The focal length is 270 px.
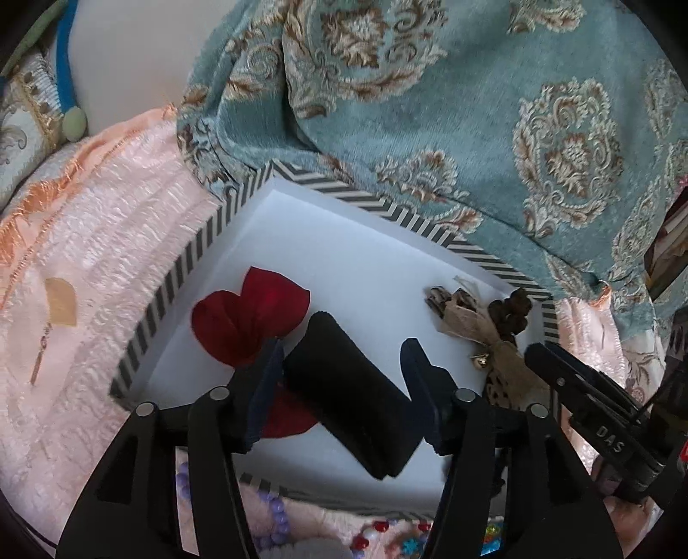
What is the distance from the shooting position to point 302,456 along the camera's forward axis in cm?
13.8

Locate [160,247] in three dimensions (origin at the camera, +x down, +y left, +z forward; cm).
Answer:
(-2.8, 15.1, 18.4)

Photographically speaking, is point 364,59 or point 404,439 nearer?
point 404,439

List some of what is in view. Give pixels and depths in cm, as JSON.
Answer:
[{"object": "black roll", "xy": [348, 386], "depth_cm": 13.4}, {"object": "striped box", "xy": [179, 274], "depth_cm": 15.3}]

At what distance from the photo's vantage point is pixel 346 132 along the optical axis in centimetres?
25.5

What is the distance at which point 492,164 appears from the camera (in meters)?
0.24

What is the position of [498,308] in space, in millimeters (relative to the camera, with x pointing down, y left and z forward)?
(26, -150, 220)

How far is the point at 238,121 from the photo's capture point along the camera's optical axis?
0.22 m

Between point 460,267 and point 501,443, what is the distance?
20.8 cm

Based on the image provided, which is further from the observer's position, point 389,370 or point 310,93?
point 310,93

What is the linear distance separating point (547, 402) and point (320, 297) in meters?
0.23

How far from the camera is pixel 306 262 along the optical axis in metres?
0.21

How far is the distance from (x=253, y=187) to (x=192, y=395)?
16.9cm

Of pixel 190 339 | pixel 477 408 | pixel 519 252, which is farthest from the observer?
pixel 519 252

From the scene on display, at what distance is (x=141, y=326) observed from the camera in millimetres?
122

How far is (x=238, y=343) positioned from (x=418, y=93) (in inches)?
10.90

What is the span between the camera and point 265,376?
0.09 metres

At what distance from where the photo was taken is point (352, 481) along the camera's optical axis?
0.442 ft
